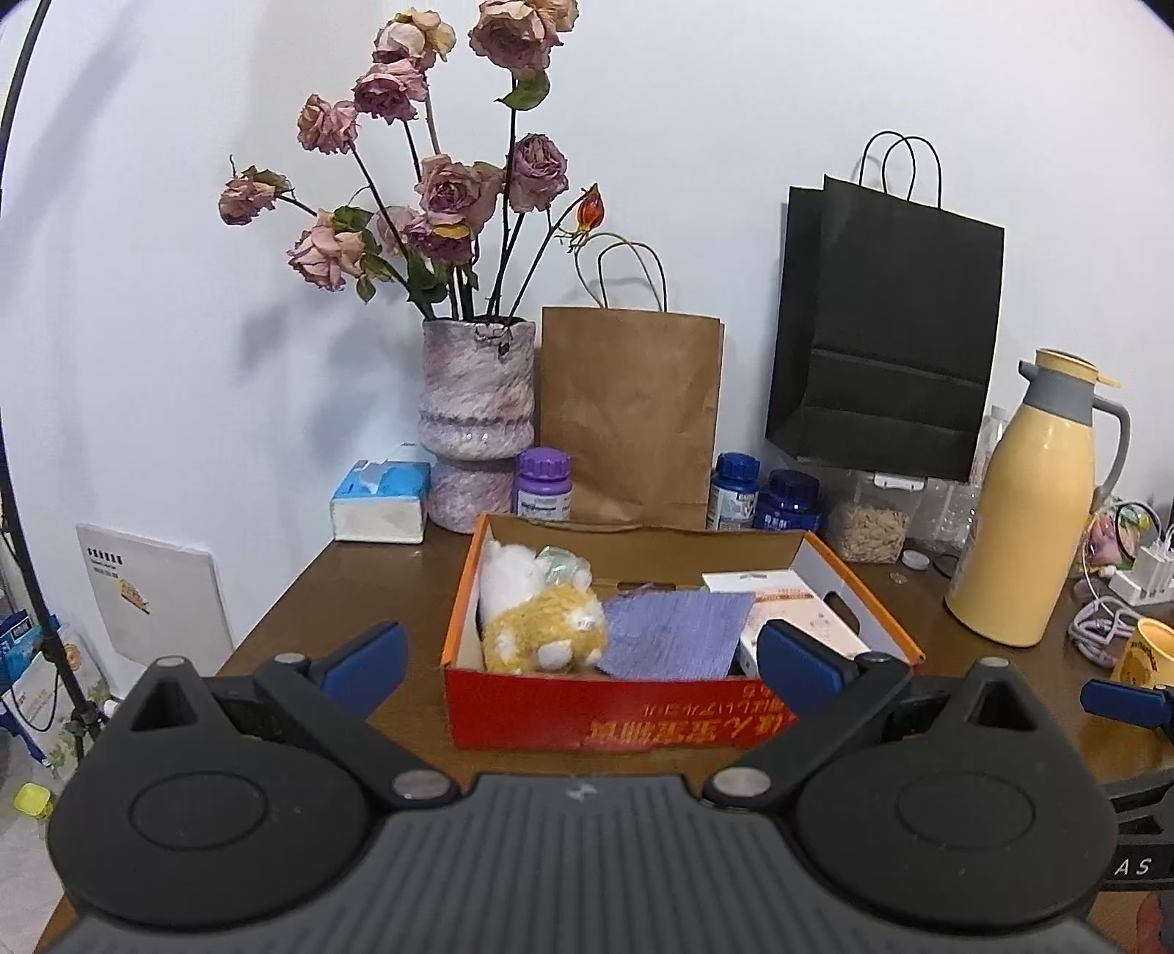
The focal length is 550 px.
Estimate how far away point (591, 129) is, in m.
0.551
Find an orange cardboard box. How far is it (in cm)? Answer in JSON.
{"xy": [564, 713], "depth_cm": 30.3}
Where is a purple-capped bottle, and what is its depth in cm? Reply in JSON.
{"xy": [544, 468], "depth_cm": 57.3}
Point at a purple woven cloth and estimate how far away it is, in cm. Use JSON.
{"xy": [679, 634], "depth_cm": 39.9}
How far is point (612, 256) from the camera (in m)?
0.606
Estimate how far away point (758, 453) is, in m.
0.684
